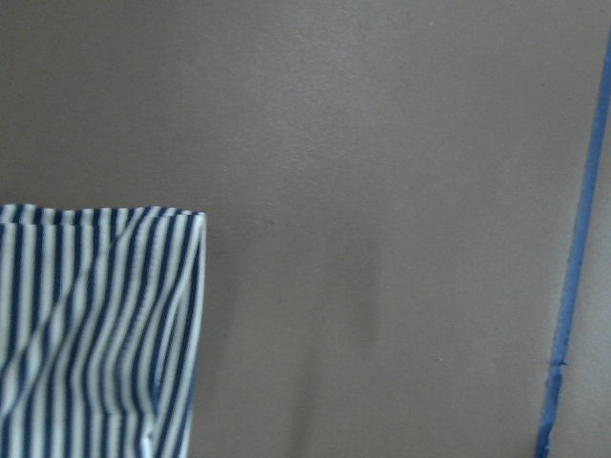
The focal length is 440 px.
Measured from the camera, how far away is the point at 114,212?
0.555 ft

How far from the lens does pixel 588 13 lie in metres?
0.274

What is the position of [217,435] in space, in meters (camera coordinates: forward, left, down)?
(0.179, 0.036, 0.084)

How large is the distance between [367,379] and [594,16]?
264 mm

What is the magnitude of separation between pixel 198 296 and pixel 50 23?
120 mm

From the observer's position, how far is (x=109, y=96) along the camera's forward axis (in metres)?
0.175

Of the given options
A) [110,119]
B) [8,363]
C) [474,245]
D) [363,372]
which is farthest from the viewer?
[474,245]

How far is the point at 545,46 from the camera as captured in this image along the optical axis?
259 mm

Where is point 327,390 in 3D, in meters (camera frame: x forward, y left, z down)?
(0.196, -0.009, 0.073)

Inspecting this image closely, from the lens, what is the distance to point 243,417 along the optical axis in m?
0.183

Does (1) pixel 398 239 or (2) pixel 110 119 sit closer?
(2) pixel 110 119

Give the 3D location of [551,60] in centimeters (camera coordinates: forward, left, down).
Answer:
(26.0, -14.4, -9.9)

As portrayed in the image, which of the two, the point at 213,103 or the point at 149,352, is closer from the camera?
the point at 149,352

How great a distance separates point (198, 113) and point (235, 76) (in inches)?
0.94

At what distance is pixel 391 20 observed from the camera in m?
0.224

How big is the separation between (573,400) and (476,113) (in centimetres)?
16.8

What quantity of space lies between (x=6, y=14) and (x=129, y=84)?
0.161ft

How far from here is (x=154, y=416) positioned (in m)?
0.164

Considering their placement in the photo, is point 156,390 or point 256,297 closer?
point 156,390

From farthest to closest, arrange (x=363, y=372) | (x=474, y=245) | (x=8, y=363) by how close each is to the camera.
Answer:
(x=474, y=245) → (x=363, y=372) → (x=8, y=363)

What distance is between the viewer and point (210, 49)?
191 millimetres

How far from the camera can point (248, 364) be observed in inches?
7.30

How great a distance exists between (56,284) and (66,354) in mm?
25
